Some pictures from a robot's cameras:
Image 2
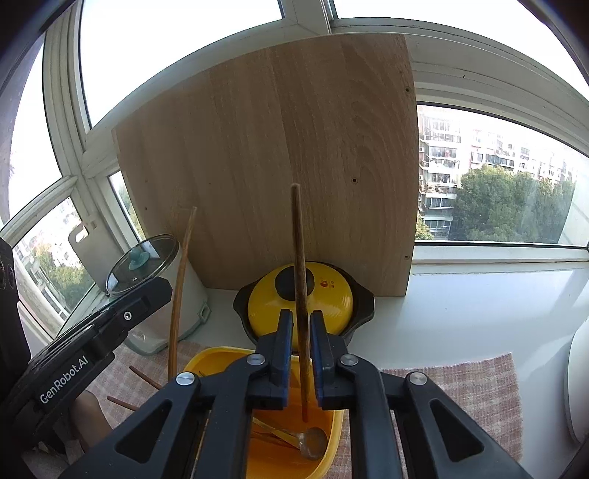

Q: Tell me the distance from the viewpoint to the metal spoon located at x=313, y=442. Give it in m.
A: 0.15 m, roughly.
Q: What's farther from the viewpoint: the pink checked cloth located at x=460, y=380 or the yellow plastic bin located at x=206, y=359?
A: The pink checked cloth.
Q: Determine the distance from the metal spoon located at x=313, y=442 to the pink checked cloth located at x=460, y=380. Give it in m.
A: 0.23 m or so.
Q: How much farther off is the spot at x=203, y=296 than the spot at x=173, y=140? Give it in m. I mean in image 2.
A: 0.12 m.
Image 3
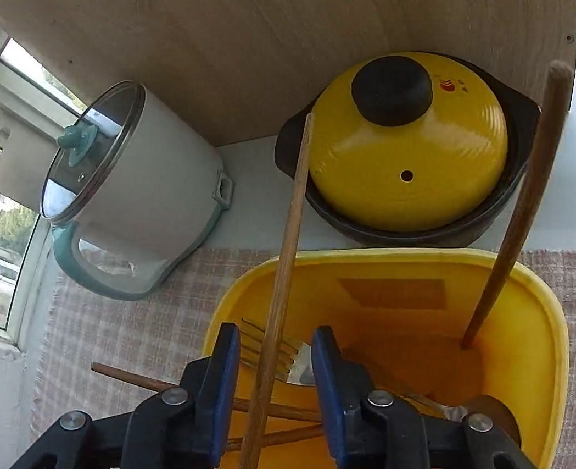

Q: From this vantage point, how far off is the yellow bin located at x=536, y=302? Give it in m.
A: It's roughly 0.09 m from the lens.
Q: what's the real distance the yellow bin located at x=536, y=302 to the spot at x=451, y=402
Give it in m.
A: Close to 0.14 m.
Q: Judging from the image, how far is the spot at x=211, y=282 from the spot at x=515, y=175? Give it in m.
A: Close to 0.29 m.
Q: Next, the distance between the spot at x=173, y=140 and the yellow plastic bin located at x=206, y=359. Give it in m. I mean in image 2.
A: 0.34 m or so.
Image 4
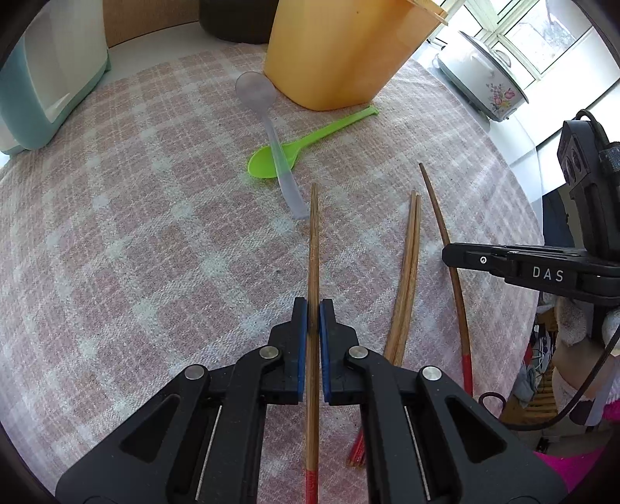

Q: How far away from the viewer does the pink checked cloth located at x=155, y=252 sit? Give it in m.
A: About 0.12 m.
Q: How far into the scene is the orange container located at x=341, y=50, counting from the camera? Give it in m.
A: Roughly 0.13 m.
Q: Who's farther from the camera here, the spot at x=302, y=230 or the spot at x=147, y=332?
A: That would be the spot at x=302, y=230.
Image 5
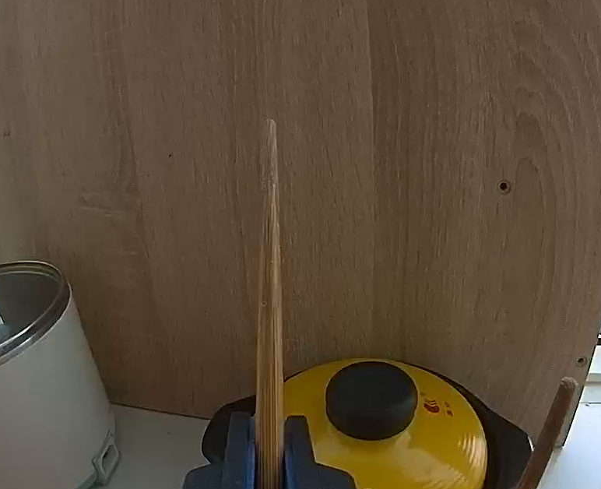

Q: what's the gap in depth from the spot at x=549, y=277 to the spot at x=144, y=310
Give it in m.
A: 0.08 m, approximately.
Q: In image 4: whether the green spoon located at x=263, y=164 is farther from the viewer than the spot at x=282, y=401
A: Yes.
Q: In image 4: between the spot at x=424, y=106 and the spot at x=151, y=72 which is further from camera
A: Probably the spot at x=424, y=106.
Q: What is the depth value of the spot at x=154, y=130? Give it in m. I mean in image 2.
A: It's roughly 0.30 m from the lens.
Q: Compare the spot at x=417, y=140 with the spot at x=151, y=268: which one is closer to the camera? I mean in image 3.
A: Pretty sure it's the spot at x=417, y=140.
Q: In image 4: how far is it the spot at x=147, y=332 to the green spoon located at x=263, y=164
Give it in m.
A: My estimate is 0.12 m.
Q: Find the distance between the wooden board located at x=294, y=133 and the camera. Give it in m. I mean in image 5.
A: Approximately 0.30 m.
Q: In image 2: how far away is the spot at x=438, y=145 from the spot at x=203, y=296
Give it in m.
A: 0.52 m or so.
